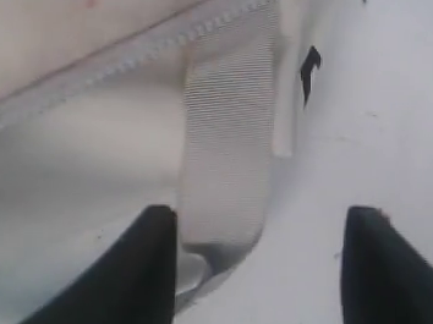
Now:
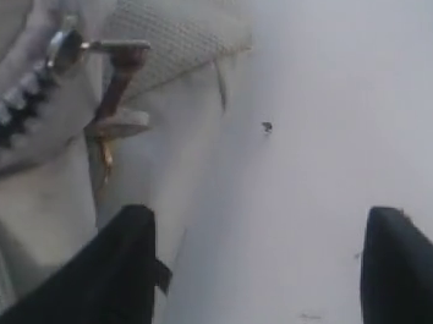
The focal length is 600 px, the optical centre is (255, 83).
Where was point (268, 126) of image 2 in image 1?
[364, 0]
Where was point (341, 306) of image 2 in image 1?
[391, 115]
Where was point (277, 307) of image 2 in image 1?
[356, 107]
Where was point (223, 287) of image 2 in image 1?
[328, 89]
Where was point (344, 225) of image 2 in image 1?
[398, 70]
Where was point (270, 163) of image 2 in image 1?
[361, 22]
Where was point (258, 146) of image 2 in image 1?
[355, 10]
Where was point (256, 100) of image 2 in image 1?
out of view
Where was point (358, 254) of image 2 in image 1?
[404, 88]
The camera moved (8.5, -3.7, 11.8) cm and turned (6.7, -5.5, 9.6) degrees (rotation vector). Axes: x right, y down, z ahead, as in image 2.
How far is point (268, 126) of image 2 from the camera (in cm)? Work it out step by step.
Match in image 1: (364, 0)
Lens distortion: small
With the camera's turn undone = (364, 0) rotated by (-6.7, 5.5, -9.6) degrees = (413, 47)
Shift in x = 413 - 268 = 145 px
Pixels from centre = 413 - 255 = 158 px
Depth = (focal length · move right - pixels from centre · move ahead) / shift = (600 · 8.5 - 158 · 11.8) / 145 = (5100 - 1864.4) / 145 = 3235.6 / 145 = 22.3 cm
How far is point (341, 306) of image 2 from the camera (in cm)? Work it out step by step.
Match in image 1: (391, 115)
Lens distortion: small
With the camera's turn undone = (391, 115) rotated by (-6.7, 5.5, -9.6) degrees = (464, 159)
Shift in y = 159 - 306 = -147 px
Pixels from centre = 159 - 83 = 76 px
Depth = (focal length · move down - pixels from centre · move ahead) / shift = (600 · (-3.7) - 76 · 11.8) / (-147) = (-2220 - 896.8) / (-147) = -3116.8 / (-147) = 21.2 cm
